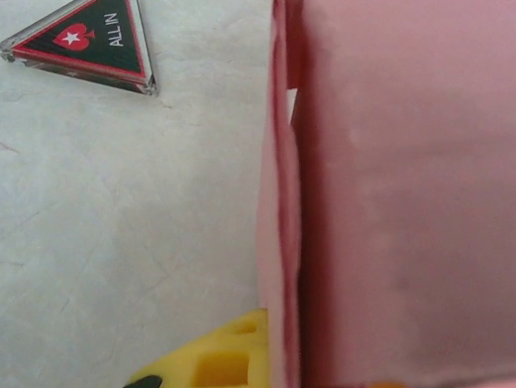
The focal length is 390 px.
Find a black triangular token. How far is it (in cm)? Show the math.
Pixel: (91, 41)
Edges: (9, 61), (143, 31)
Apparent size = sqrt((143 - 9)^2 + (61 - 31)^2) = 137 px
Physical size ≈ 5.9 cm
Depth = focal length * physical size / apparent size = 390 * 5.9 / 137 = 16.8 cm
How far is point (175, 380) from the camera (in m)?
0.062
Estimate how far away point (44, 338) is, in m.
0.128
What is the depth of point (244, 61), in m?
0.179
